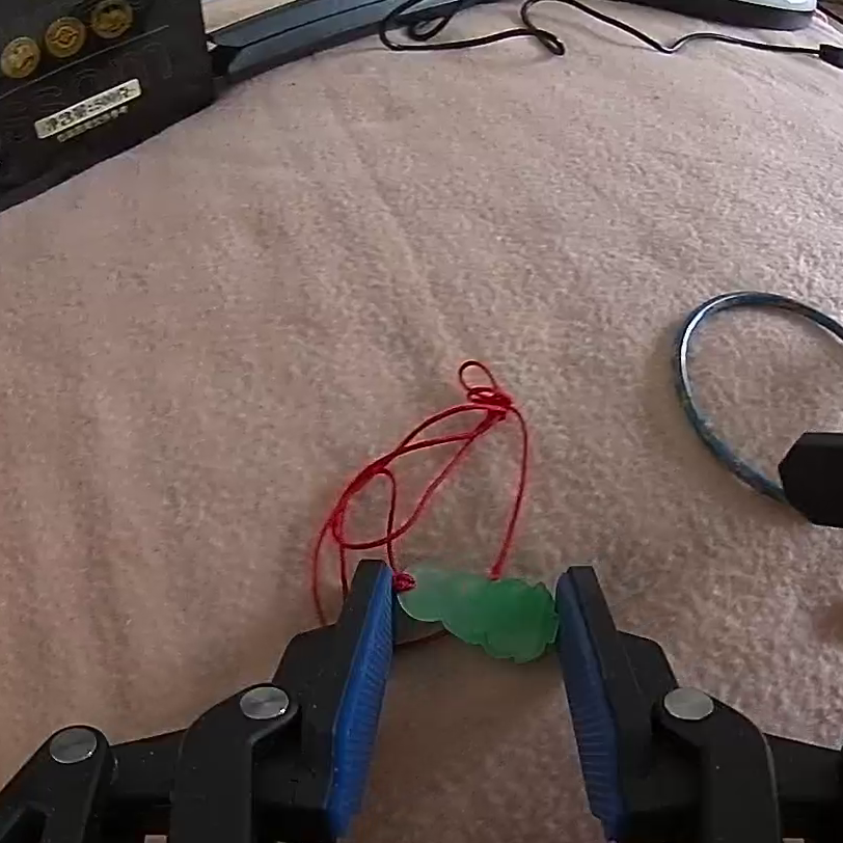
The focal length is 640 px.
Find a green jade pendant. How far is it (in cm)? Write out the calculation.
Location: (483, 610)
Edge pixels: (471, 645), (488, 577)
Size in the image = √((488 − 471)² + (645 − 577)²) = 70 px
Physical size ≈ 1.3 cm
Distance = focal length × physical size / size in the image = 640 × 1.3 / 70 = 11.9 cm
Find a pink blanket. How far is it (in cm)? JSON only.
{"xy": [362, 263], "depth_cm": 17.3}
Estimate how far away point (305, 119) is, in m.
0.223
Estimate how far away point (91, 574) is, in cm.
11.8
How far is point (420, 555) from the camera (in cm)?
12.5
